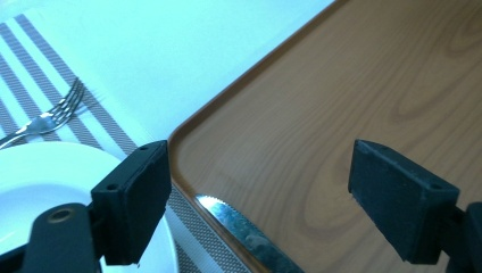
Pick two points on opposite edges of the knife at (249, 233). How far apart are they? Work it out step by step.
Real span: about 1.3 cm
Endpoints: (241, 242), (255, 227)
Span in the image = sqrt((255 - 241)^2 + (242 - 227)^2) = 21 px
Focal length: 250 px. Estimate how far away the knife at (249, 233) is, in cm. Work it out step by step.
Distance from the camera = focal length * real span / span in the image = 250 * 1.3 / 21 = 15.5 cm
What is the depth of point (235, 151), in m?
0.199
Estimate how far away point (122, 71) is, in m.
0.250
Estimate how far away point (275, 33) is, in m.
0.268
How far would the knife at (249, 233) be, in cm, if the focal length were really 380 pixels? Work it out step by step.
Distance from the camera = focal length * real span / span in the image = 380 * 1.3 / 21 = 23.5 cm
